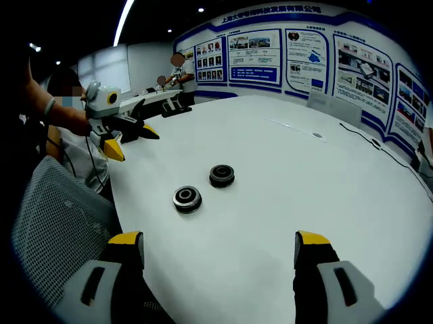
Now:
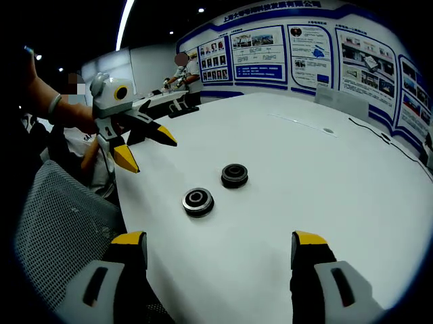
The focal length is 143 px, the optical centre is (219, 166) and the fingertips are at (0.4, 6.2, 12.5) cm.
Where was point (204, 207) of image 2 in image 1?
[193, 203]
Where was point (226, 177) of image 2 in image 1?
[214, 176]
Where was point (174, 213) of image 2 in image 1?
[164, 208]
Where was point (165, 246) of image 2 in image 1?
[155, 241]
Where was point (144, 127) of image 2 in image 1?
[132, 127]
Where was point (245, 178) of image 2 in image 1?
[232, 178]
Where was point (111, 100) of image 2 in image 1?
[103, 104]
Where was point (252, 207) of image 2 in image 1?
[238, 205]
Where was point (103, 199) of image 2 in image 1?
[97, 194]
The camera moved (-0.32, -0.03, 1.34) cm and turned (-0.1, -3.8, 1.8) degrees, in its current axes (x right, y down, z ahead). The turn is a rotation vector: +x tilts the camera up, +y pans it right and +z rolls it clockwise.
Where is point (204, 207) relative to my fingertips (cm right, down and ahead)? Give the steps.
Same point in image 1: (193, 203)
Lens distortion: small
Corrected for the turn = (193, 203) rotated by (0.1, 3.8, -1.8) degrees = (204, 203)
Shift in y = 203 - 207 = -4 px, too small to triangulate
Depth ~ 17.9 cm
Right of the camera = (x - centre x) * depth / focal length = (204 - 219) * 17.9 / 143 = -1.9 cm
Down from the camera = (y - centre y) * depth / focal length = (207 - 166) * 17.9 / 143 = 5.1 cm
Offset = (right, down, depth) - fingertips = (-1.9, 5.1, 17.9) - (0.4, 6.2, 12.5) = (-2.3, -1.1, 5.4) cm
If I closed now, would that point be between the fingertips? no
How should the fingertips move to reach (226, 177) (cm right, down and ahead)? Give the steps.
Same point in image 1: (214, 176)
Lens distortion: small
Corrected for the turn = (214, 176) rotated by (0.1, 3.8, -1.8) degrees = (224, 176)
Shift in x = 224 - 226 = -2 px, too small to triangulate
Depth ~ 22.2 cm
Right of the camera ~ 1.2 cm
Down from the camera ~ 1.6 cm
Offset = (right, down, depth) - fingertips = (1.2, 1.6, 22.2) - (0.4, 6.2, 12.5) = (0.8, -4.6, 9.7) cm
If I closed now, would that point be between the fingertips? no
